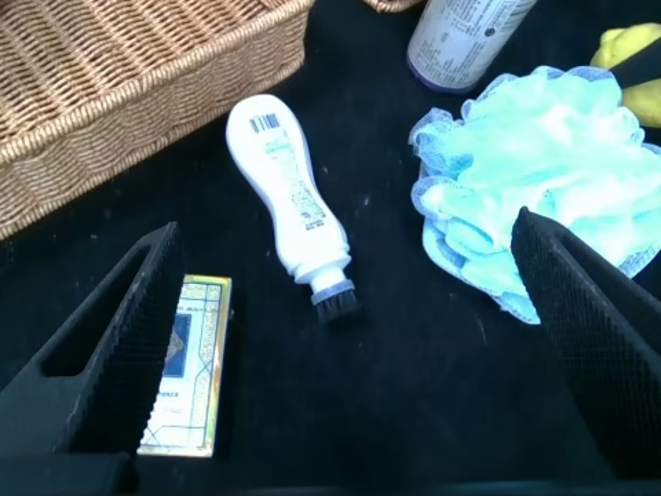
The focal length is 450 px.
1. What's the distance from my viewpoint to point [110, 155] in millimeters? Roughly is fine.
264
2. Under 440 mm from the camera, point [201, 453]? Write 1 for yes and 0 for no.
1
3. How far is point [207, 451] from me, looking through this camera in millimeters? Roughly is fine.
225
